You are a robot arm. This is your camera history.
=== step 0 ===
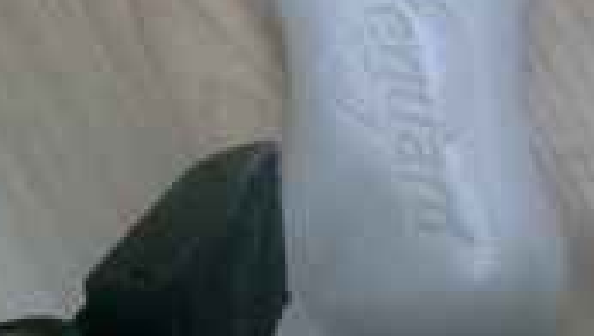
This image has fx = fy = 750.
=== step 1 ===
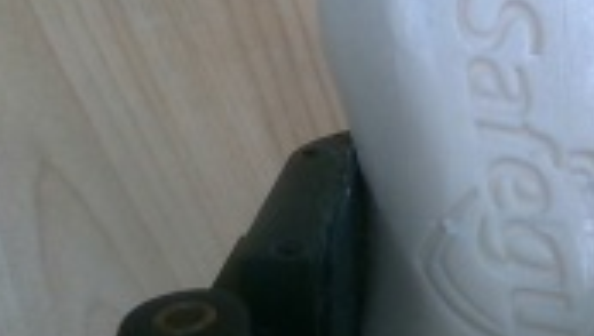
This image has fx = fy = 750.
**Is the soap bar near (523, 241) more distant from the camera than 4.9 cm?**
Yes.

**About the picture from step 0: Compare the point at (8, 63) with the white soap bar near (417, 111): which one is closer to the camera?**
The white soap bar near (417, 111).

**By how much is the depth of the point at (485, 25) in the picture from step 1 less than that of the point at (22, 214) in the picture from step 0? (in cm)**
8.0 cm.

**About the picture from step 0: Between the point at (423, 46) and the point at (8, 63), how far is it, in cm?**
About 8.6 cm.

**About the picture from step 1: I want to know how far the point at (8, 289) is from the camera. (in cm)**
About 16.9 cm.

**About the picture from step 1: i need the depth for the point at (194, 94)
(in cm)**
About 16.7 cm.

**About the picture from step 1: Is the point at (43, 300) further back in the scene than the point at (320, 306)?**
Yes.

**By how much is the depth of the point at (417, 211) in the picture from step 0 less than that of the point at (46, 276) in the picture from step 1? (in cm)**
5.6 cm.

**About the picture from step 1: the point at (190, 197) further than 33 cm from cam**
No.

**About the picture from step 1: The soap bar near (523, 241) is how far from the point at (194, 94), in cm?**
About 10.6 cm.

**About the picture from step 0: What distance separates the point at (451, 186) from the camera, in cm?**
About 11.2 cm.

